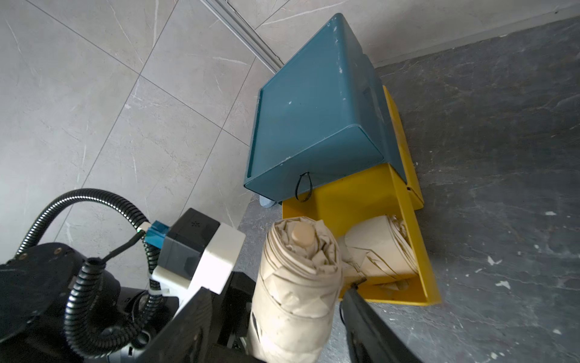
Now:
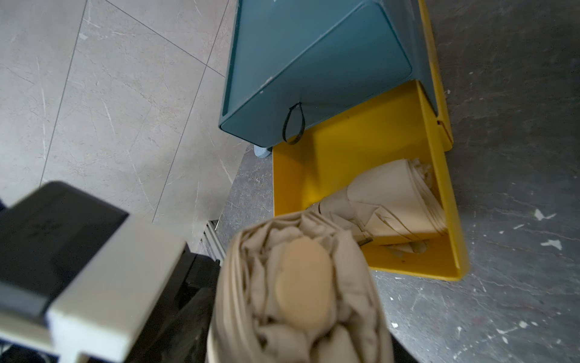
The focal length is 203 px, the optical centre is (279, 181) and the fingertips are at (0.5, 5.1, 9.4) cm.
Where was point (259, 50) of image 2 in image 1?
[278, 135]
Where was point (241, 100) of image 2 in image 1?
[264, 168]
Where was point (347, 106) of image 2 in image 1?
[340, 175]
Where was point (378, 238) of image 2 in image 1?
[371, 278]
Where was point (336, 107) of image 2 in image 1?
[333, 176]
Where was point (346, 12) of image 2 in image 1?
[340, 129]
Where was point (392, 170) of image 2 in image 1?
[376, 223]
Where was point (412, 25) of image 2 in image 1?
[382, 126]
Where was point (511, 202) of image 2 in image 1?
[470, 251]
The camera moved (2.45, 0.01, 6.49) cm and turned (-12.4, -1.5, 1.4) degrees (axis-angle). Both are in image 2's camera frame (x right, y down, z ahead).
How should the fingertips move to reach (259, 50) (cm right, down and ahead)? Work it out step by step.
Match in image 1: (278, 135)
Lens distortion: small, but non-square pixels can throw off triangulation
Depth: about 20.7 cm
Right of the camera: about -2.0 cm
Down from the camera: about -12.4 cm
From the fingertips = (right, down, depth) - fingertips = (-2.0, -12.4, 20.7) - (0.5, 5.1, 9.4) = (-2.5, -17.5, 11.3) cm
Between the fingers? no
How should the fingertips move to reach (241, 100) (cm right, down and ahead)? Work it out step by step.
Match in image 1: (264, 168)
Lens distortion: small
Without the rotation = (264, 168) rotated by (12.4, 1.5, -1.4) degrees = (268, 123)
Disparity in x = 268 - 241 = 27 px
Pixels from centre = 268 - 279 = -11 px
Depth = (focal length * move right - pixels from centre * move ahead) / disparity = (203 * 2.45 - (-11) * 6.49) / 27 = (497.35 - (-71.39)) / 27 = 568.74 / 27 = 21.1 cm
Right of the camera: about -4.0 cm
Down from the camera: about -7.8 cm
From the fingertips = (right, down, depth) - fingertips = (-4.0, -7.8, 21.1) - (0.5, 5.1, 9.4) = (-4.5, -12.9, 11.7) cm
Between the fingers? no
